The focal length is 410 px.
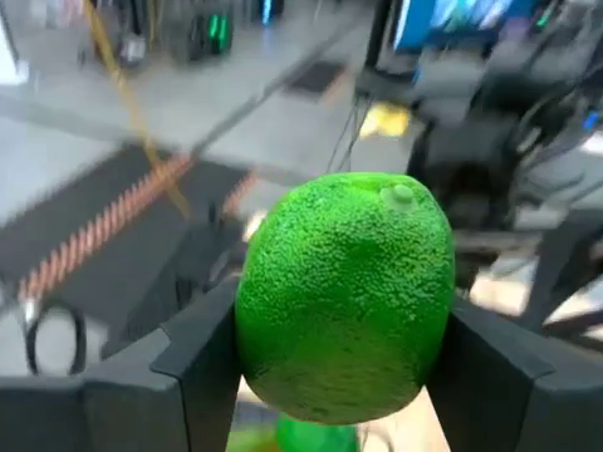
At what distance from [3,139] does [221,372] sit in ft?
11.365

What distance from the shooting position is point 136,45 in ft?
13.753

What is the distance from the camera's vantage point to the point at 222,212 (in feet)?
4.377

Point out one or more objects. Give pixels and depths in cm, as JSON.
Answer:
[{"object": "lime", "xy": [344, 299], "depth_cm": 8.0}]

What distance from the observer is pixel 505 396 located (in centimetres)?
6.9

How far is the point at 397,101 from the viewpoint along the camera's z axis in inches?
49.06

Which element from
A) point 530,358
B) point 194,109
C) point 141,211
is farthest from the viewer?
point 194,109

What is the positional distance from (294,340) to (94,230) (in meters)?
2.291

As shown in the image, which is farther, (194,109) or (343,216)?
(194,109)

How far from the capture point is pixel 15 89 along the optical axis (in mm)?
3474

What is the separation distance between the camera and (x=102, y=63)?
4127 mm

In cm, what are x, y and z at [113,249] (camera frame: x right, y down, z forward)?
(-93.8, 11.6, 200.0)

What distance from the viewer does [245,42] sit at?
5.150 meters

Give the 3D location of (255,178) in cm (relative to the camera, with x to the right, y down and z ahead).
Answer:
(-29.9, -30.6, 264.7)

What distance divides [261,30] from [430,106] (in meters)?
4.974

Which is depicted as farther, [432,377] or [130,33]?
[130,33]

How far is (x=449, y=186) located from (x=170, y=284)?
918 mm

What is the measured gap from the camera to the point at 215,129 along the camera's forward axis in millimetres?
3175
